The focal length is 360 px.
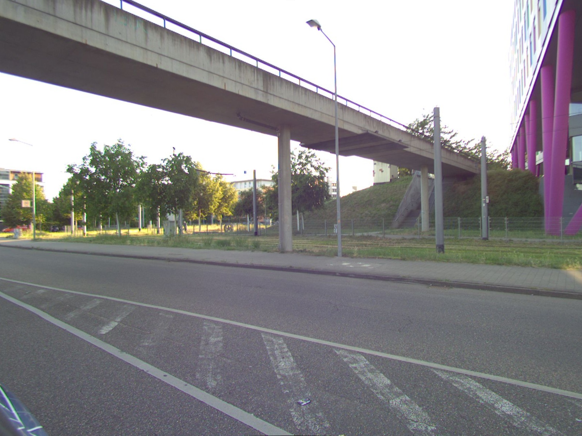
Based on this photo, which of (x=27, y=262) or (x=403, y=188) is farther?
(x=403, y=188)

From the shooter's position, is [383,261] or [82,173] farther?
[82,173]

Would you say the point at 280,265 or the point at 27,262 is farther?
the point at 27,262

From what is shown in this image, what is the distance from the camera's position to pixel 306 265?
12.2 meters

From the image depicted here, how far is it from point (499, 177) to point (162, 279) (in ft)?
112

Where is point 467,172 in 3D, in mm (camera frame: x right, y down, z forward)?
(18083, -4524, 36976)

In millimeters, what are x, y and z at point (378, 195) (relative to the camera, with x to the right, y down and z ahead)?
(10540, -2690, 43811)

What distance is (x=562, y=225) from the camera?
23662 millimetres

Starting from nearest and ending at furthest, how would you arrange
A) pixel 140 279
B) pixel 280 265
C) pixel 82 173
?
pixel 140 279, pixel 280 265, pixel 82 173

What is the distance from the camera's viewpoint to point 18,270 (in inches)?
466

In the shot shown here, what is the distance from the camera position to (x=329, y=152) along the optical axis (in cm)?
2413

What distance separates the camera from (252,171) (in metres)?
32.0

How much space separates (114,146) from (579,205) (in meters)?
37.1

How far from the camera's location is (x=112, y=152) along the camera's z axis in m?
27.6

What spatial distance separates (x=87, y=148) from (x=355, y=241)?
860 inches

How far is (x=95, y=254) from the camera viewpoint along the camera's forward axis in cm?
1836

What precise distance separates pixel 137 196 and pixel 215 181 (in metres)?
38.0

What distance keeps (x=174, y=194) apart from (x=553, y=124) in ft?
76.7

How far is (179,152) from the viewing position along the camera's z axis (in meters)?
24.1

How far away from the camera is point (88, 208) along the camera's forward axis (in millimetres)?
29836

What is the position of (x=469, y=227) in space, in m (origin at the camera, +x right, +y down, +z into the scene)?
(15.53, 0.81, 31.48)

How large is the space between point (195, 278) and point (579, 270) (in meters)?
10.5

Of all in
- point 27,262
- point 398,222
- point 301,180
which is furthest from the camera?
point 398,222
